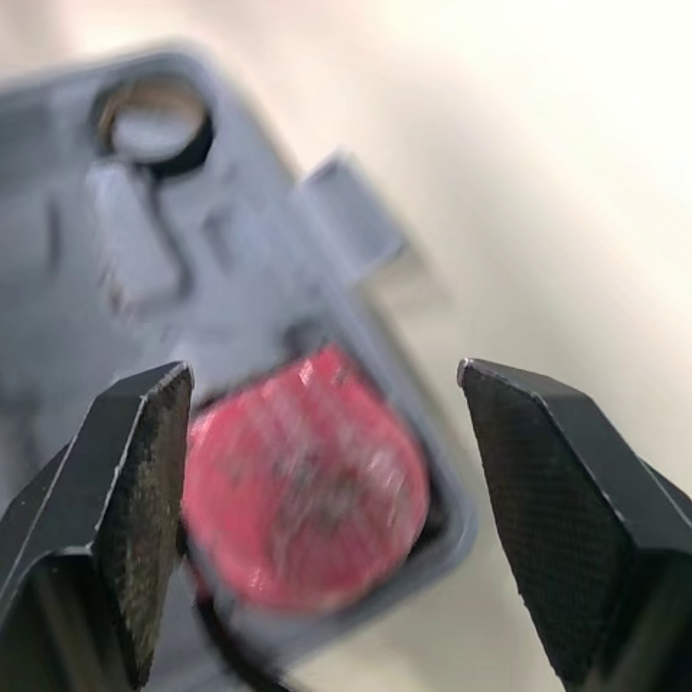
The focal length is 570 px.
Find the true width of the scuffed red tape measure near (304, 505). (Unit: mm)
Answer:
60 millimetres
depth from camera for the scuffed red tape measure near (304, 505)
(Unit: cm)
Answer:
14 centimetres
